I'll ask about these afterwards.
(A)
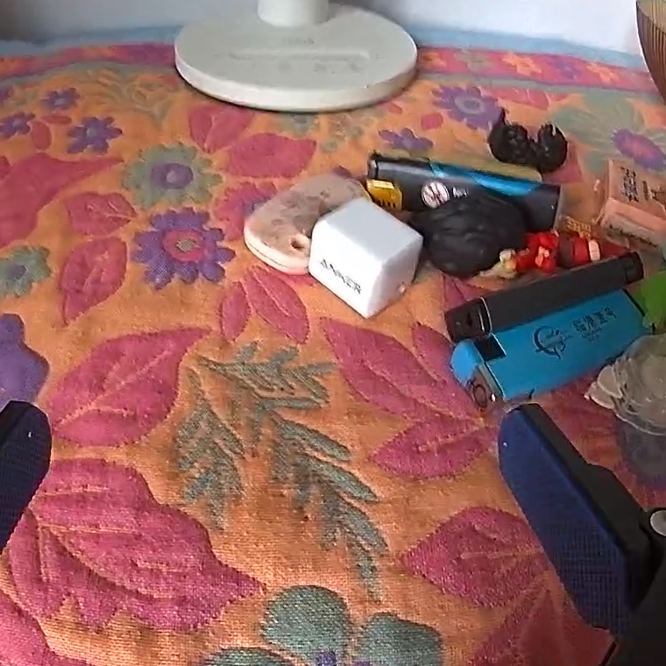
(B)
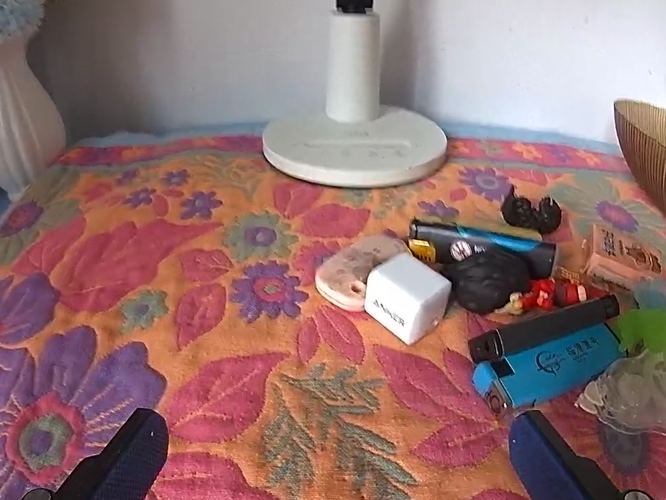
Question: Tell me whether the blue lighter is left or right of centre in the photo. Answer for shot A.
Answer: right

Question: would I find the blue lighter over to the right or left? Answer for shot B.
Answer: right

